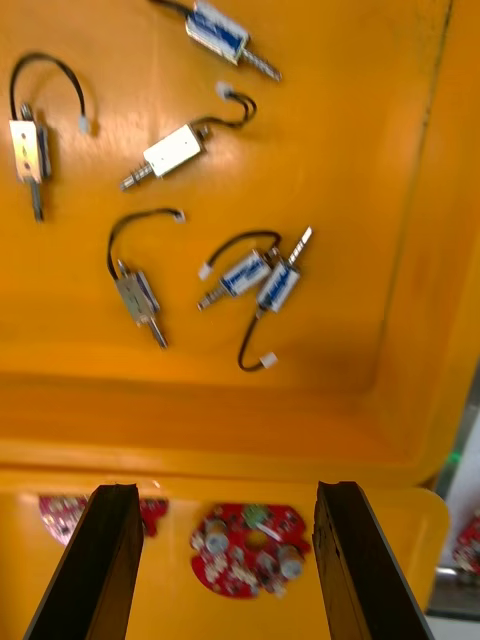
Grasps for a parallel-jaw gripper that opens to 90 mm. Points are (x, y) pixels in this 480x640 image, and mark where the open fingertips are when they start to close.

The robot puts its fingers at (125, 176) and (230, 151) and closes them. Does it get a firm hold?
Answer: Yes

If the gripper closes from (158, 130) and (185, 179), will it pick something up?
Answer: Yes

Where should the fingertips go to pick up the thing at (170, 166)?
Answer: [[157, 121], [193, 182]]

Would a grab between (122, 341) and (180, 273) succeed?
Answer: Yes

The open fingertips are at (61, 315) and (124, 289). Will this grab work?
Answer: No

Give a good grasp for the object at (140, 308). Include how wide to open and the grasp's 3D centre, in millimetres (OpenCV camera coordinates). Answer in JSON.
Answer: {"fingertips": [[121, 321], [174, 301]], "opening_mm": 37, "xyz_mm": [-52, 1, 247]}

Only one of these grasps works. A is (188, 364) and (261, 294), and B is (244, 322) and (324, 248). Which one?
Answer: B

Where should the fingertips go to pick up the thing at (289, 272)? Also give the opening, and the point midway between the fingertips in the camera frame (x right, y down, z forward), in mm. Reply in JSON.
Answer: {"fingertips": [[227, 244], [293, 311]], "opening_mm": 58, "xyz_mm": [19, -19, 240]}

